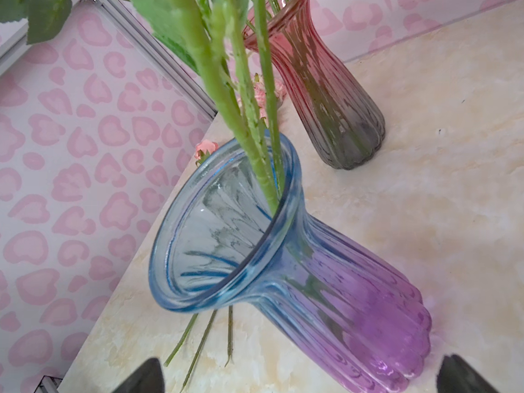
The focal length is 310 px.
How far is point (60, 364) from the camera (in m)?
0.677
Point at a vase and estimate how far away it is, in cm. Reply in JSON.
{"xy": [230, 253], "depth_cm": 19.3}
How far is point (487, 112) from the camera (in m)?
0.359
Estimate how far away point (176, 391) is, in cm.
41.2
